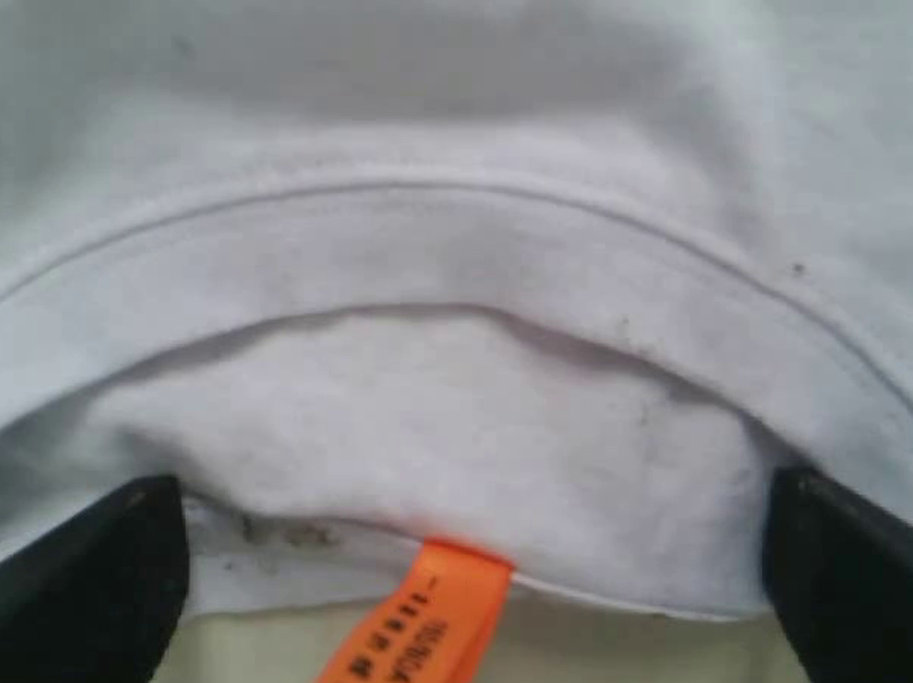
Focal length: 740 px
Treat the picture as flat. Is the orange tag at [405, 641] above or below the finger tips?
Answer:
below
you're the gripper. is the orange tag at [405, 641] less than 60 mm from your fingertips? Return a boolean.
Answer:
true
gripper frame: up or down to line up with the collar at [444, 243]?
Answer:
up
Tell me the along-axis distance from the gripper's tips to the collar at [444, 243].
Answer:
approximately 0.010 m
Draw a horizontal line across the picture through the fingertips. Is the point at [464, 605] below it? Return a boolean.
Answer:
true
